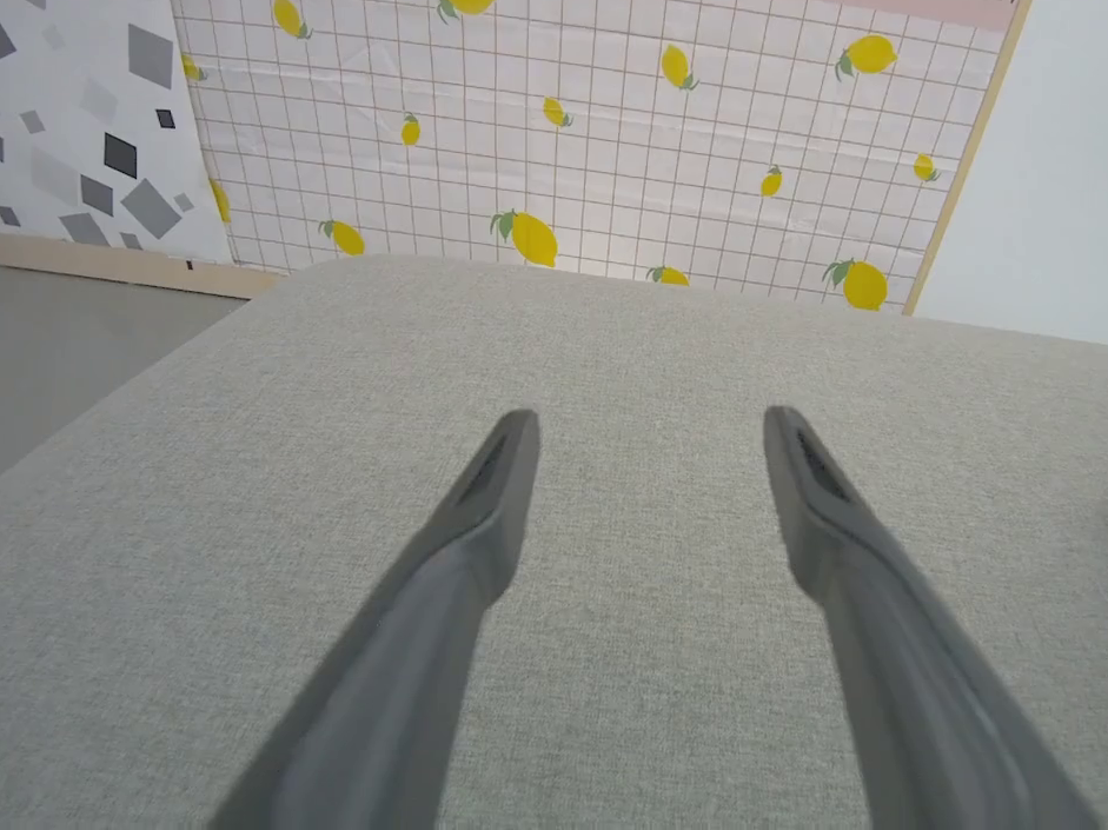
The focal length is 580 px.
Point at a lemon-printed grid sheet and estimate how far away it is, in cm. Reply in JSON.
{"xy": [679, 133], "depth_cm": 91.8}
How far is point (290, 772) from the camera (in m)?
0.05
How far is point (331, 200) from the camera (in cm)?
102.1
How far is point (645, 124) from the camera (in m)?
0.91
